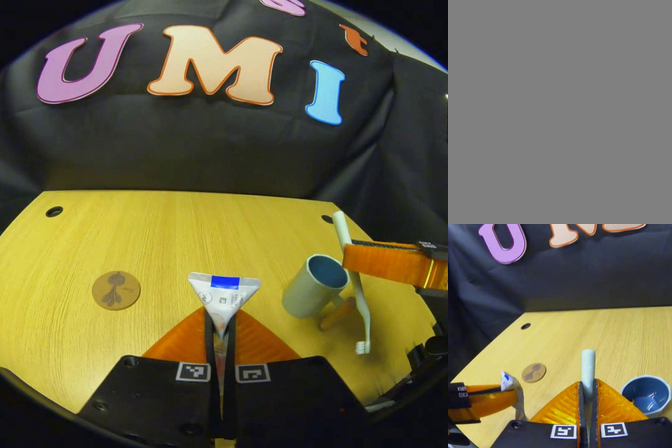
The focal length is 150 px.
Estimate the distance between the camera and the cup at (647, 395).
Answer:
Roughly 227 mm.
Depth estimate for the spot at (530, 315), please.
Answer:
Roughly 851 mm.
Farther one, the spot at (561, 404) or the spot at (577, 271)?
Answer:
The spot at (577, 271).
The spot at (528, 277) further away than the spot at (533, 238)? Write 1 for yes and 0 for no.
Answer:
1
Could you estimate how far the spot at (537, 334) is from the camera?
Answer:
Roughly 649 mm.
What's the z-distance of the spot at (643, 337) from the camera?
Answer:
Roughly 403 mm.
